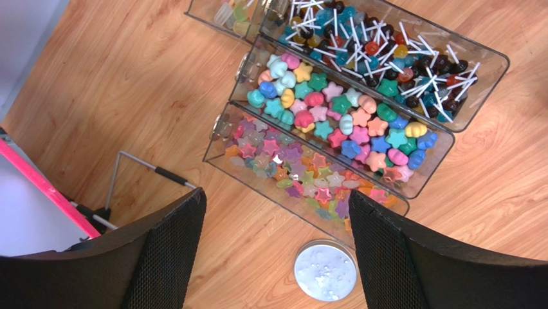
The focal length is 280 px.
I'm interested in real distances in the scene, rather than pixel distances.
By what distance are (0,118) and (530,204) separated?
82.4 centimetres

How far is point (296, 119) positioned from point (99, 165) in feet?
1.14

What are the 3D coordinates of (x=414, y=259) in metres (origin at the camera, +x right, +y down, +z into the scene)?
(0.037, 0.028, 0.075)

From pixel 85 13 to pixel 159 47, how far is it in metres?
0.14

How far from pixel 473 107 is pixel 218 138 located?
29.5 centimetres

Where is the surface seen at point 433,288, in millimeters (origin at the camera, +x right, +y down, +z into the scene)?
(37, 32, 66)

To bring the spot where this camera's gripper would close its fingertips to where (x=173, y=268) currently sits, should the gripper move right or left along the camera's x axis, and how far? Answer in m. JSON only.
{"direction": "left", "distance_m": 0.037}

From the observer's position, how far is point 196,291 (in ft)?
1.47

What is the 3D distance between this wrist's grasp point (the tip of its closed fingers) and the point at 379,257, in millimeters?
65

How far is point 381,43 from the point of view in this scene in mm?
307

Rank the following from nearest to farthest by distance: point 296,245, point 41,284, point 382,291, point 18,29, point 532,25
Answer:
point 41,284
point 382,291
point 532,25
point 296,245
point 18,29

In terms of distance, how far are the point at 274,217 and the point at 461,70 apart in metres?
0.29

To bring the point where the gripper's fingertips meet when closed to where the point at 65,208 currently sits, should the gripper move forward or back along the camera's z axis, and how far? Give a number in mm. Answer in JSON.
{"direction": "forward", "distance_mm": 28}

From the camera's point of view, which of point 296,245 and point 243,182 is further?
point 296,245

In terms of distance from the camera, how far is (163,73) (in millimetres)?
402

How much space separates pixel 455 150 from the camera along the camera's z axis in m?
0.32

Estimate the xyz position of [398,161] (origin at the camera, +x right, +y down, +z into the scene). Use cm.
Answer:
(13.9, 0.5, 32.0)

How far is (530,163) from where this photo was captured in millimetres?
303

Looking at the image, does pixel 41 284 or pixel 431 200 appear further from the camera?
pixel 431 200

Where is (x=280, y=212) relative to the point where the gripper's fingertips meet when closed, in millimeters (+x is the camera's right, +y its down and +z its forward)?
(4, 58, 240)

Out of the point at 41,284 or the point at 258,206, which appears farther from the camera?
the point at 258,206

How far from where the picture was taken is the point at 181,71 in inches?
15.49

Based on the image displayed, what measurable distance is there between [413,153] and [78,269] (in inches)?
13.01

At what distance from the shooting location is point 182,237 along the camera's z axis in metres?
0.11

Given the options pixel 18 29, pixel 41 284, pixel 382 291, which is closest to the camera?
pixel 41 284

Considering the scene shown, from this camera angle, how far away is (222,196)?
0.41 meters

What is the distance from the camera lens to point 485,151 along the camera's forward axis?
1.026ft
